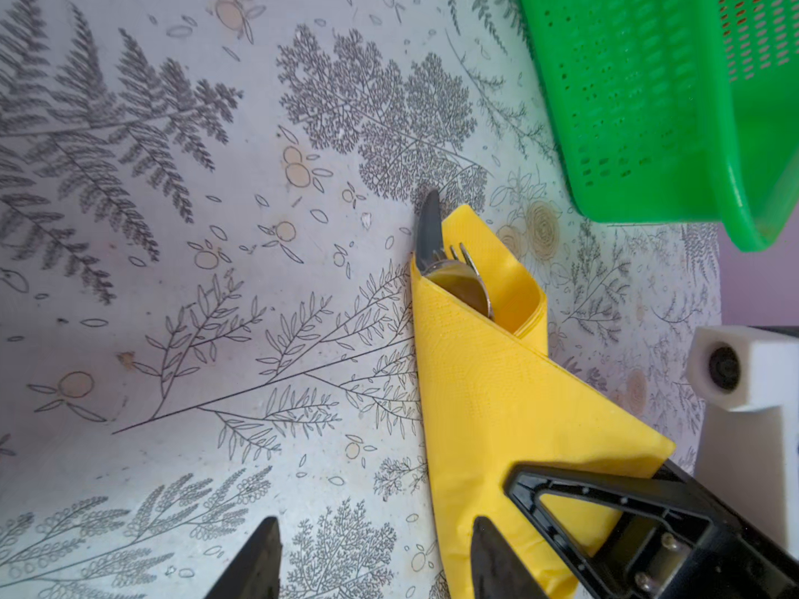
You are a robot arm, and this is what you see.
Across and up/down, how far is the utensils at column 458, row 274 from where the TCP is pointing? Roughly is fine.
4 centimetres right / 3 centimetres up
From the camera, how far is the utensils at column 458, row 274? Roughly is fine.
18 centimetres
